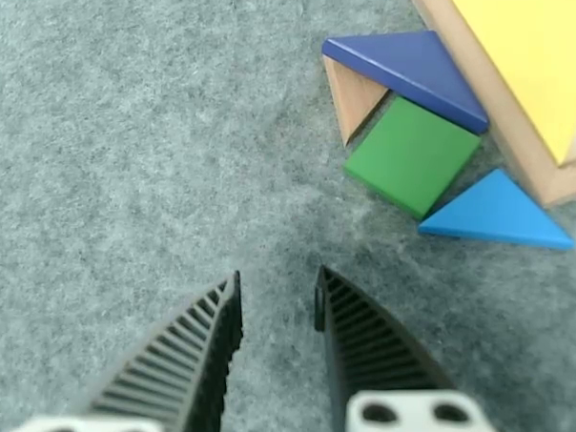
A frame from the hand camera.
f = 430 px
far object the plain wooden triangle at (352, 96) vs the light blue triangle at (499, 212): plain wooden triangle
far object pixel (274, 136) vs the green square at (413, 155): pixel (274, 136)
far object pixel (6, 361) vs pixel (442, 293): pixel (6, 361)
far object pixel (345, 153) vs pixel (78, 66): pixel (78, 66)
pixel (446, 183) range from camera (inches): 5.7
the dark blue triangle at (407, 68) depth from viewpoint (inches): 6.2
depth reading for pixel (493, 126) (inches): 6.0
